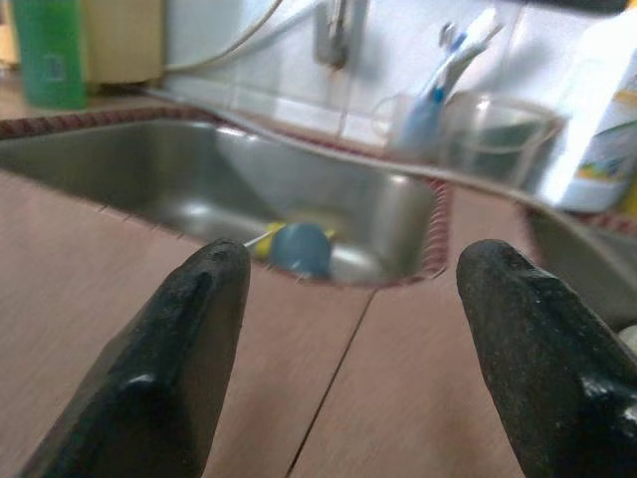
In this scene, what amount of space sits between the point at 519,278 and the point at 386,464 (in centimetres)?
8.6

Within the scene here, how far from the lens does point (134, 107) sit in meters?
0.529

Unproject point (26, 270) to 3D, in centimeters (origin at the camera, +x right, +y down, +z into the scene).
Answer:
(-13.5, 1.8, 18.5)

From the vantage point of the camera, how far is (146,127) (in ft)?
1.737

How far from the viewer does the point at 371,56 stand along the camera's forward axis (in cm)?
54.9

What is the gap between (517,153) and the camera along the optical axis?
0.432 m

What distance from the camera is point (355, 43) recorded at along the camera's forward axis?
55.0cm

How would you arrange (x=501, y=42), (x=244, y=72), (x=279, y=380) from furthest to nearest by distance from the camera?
(x=244, y=72) → (x=501, y=42) → (x=279, y=380)

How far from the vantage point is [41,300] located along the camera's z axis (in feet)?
0.556

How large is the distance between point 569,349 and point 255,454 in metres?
0.100

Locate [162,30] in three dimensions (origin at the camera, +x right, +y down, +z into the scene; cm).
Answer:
(-24.4, -32.1, 63.2)

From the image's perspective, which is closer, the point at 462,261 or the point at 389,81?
the point at 462,261

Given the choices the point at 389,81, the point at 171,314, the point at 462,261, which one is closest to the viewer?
the point at 171,314

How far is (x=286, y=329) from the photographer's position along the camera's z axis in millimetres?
180

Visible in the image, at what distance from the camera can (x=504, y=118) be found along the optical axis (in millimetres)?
432

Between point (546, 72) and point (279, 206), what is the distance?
0.384 metres

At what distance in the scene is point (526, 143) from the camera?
431 millimetres

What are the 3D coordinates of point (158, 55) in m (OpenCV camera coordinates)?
(-0.245, -0.274, 0.617)

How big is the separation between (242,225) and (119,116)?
212 millimetres

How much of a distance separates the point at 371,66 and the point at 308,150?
153 mm

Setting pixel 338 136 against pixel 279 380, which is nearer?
pixel 279 380

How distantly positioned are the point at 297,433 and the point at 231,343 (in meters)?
0.064
